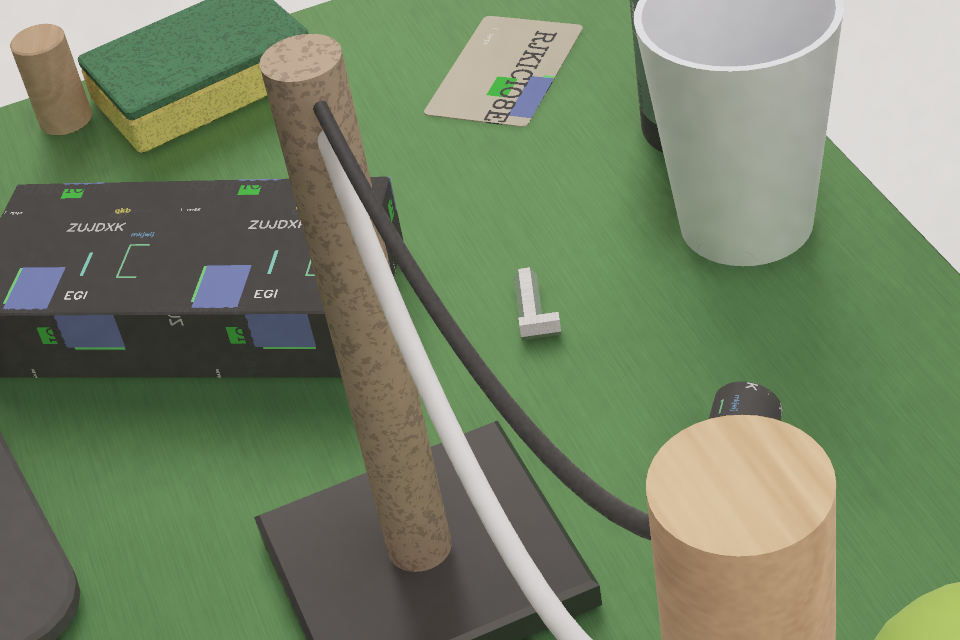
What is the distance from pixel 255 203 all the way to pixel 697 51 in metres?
0.198

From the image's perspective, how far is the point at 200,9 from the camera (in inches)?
35.36

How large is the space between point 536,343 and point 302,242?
10.6 centimetres

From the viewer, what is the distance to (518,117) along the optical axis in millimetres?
837

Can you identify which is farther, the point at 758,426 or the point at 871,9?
the point at 871,9

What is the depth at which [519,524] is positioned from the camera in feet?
2.073

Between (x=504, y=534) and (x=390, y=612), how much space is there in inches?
6.53

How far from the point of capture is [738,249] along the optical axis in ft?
2.402

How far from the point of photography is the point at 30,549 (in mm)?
662

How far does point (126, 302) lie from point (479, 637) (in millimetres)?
219

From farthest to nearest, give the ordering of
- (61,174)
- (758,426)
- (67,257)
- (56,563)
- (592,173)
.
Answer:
(61,174)
(592,173)
(67,257)
(56,563)
(758,426)

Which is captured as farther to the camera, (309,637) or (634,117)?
(634,117)

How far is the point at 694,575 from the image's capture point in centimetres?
25.3

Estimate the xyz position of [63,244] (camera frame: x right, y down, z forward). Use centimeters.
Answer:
(-17.8, -3.2, 75.2)

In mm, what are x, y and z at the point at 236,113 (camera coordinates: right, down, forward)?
(-121, -102, 872)

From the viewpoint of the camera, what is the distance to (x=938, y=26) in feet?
6.326

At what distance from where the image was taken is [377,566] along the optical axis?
626 millimetres
